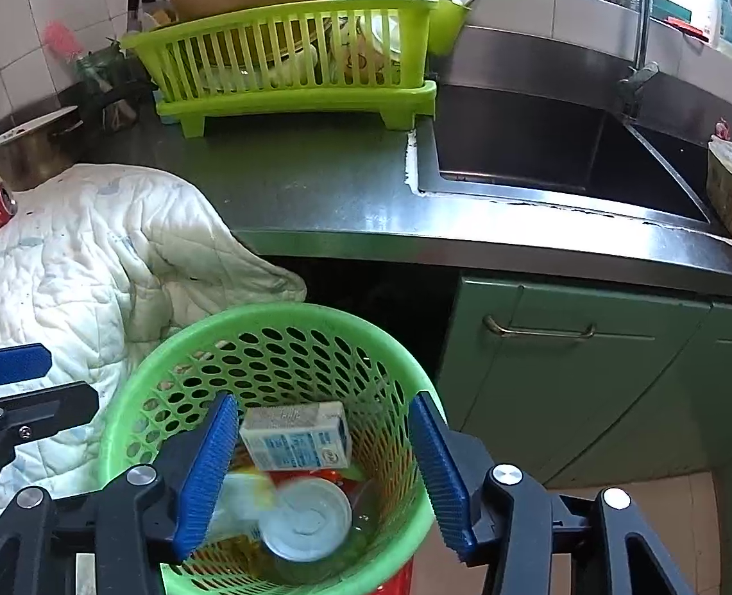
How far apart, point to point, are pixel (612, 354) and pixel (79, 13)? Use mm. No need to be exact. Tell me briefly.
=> Estimated: 1092 millimetres.
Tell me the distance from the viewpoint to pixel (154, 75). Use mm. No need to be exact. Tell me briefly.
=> About 430 millimetres.
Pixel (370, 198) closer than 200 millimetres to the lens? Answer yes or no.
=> no
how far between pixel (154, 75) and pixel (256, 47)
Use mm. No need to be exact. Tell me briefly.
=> Best guess: 159 millimetres.
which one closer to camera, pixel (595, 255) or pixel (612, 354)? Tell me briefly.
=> Pixel (595, 255) is nearer.
